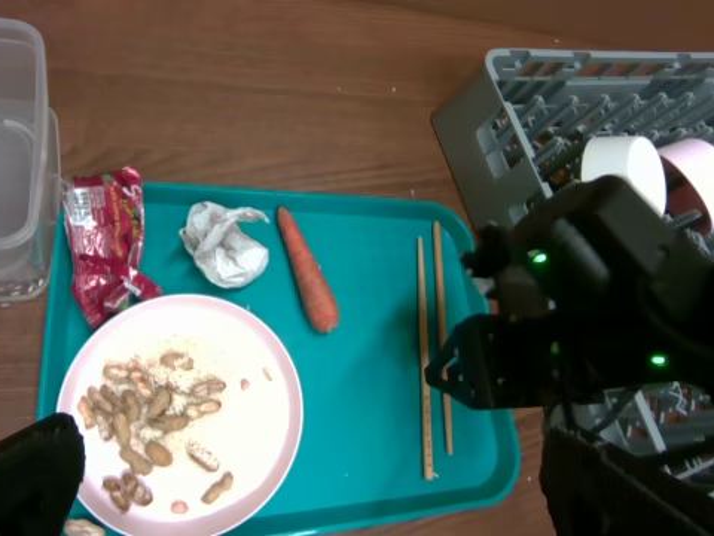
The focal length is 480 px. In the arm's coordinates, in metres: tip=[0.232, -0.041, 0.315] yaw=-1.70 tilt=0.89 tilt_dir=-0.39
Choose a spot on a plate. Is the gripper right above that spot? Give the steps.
Plate: pixel (191, 322)
Where the gripper would land: (187, 460)
Error right in the image ≈ -0.008 m
Error up in the image ≈ 0.108 m
Image right, in the arm's axes = (cos(yaw), sin(yaw)) = (cos(-1.70), sin(-1.70)) = (-0.129, -0.992)
Image up, in the arm's axes = (-sin(yaw), cos(yaw)) = (0.992, -0.129)
Move = error right · image right + error up · image up = -0.008 · (-0.129, -0.992) + 0.108 · (0.992, -0.129) = (0.108, -0.006) m
Goal = tip + move = (0.232, -0.041) + (0.108, -0.006) = (0.340, -0.047) m
Length of the move = √(0.108² + (-0.006)²) = 0.108 m
Lined up (within 0.02 m)? 0.108 ≥ 0.02, so no
